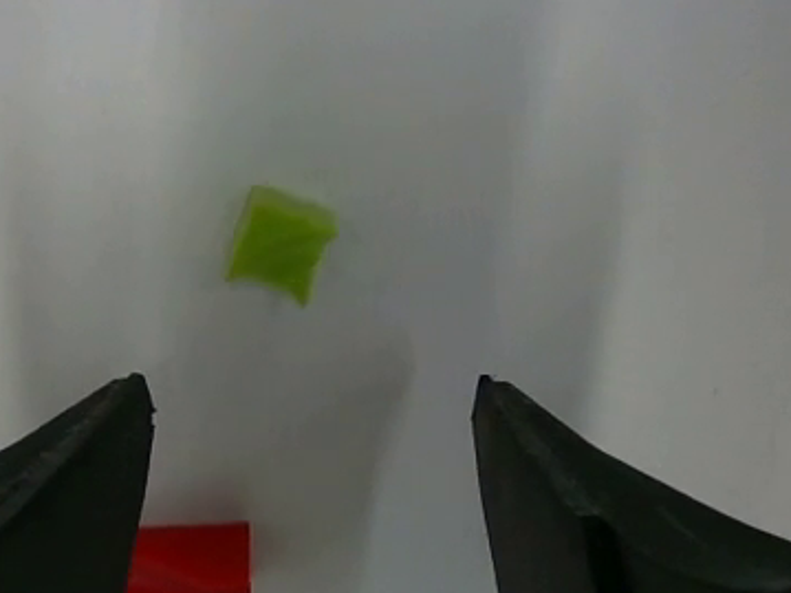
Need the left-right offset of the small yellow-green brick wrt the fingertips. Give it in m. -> Left 0.005 meters
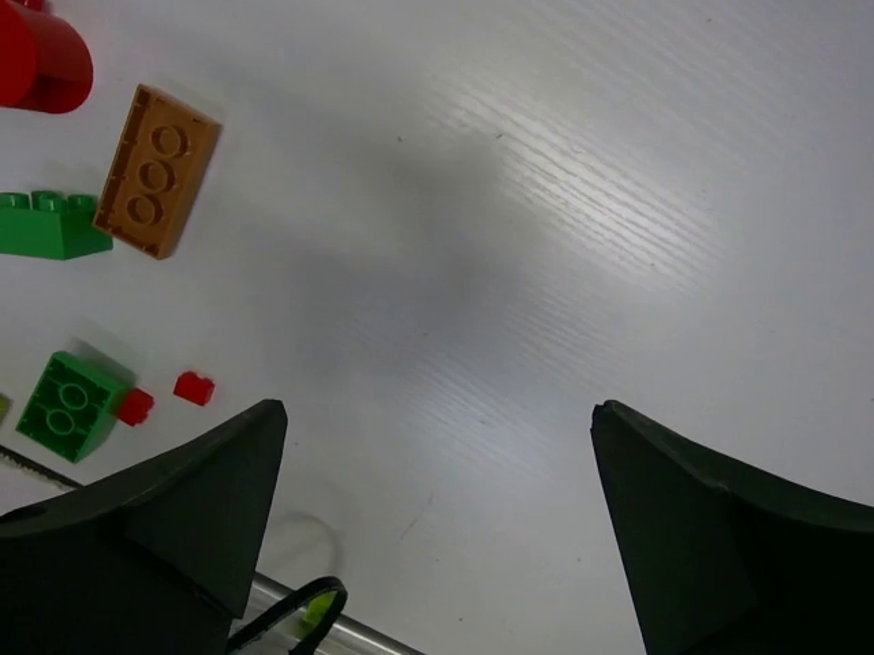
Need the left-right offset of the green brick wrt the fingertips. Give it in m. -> Left 0.171 meters
